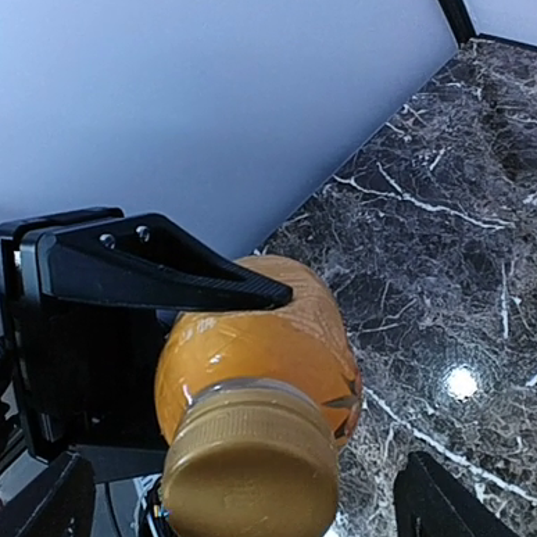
To bring the jaws onto the bottle vertically in the wrist view, the gripper should travel 11 millimetres up.
Measured left/right from the fingertips, the bottle sits 3 millimetres right.
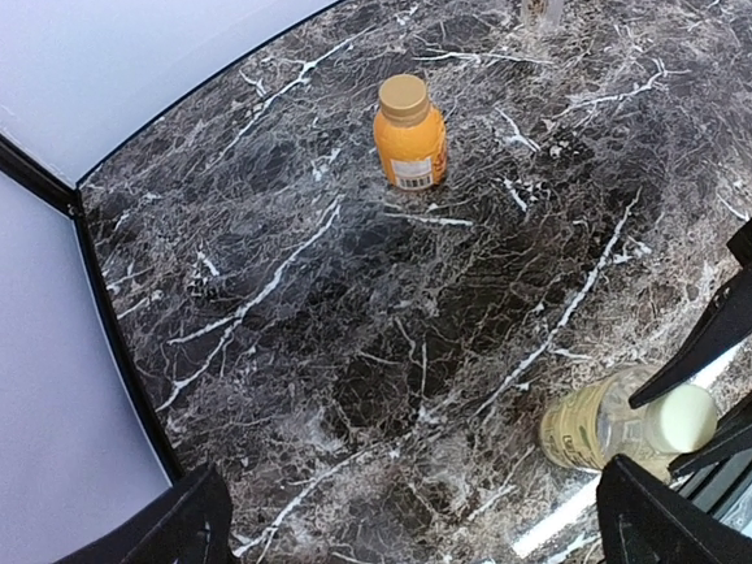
To bring the jaws onto the squat orange juice bottle vertically in the wrist view, the gripper should travel 30 millimetres up.
